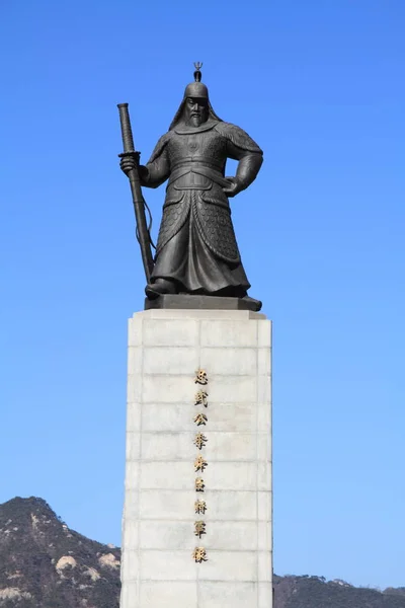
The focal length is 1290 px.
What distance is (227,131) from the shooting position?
13156 mm

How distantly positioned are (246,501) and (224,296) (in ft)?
6.66

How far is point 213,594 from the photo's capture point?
1175cm

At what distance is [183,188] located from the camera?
1292 cm

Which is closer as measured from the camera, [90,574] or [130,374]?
[130,374]

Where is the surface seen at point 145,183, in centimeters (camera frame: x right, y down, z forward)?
(-59, -124, 1332)

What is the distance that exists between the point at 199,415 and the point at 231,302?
1.20 m

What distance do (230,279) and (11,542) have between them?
190 ft

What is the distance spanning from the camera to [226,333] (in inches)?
484

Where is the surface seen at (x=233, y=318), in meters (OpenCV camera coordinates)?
(0.30, 0.14, 12.38)

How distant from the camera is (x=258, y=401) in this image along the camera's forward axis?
12172 mm

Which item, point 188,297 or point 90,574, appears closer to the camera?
point 188,297

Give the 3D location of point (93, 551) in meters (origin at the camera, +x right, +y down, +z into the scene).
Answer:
(-5.69, 12.95, 67.50)

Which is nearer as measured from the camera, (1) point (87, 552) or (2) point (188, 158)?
(2) point (188, 158)

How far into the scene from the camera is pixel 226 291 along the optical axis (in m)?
12.6

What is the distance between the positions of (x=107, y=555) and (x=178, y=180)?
55334 mm

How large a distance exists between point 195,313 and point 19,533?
5833 cm

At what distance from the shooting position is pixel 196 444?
12055 millimetres

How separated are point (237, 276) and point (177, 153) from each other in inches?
55.9

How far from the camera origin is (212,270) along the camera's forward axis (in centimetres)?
1271

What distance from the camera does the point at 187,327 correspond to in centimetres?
1230
